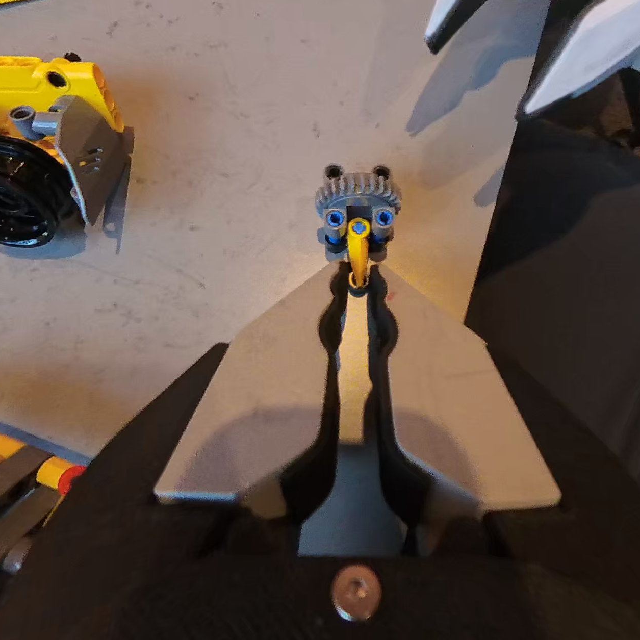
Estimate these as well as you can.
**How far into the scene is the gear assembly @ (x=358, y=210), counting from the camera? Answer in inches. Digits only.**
5.3

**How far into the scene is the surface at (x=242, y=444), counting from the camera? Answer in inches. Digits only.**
2.9

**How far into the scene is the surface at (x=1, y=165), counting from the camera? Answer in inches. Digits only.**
5.3

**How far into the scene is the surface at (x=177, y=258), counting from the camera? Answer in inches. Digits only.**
6.2

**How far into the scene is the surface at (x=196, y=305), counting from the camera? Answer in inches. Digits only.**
6.1

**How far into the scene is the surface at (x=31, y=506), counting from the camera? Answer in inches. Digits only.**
4.6

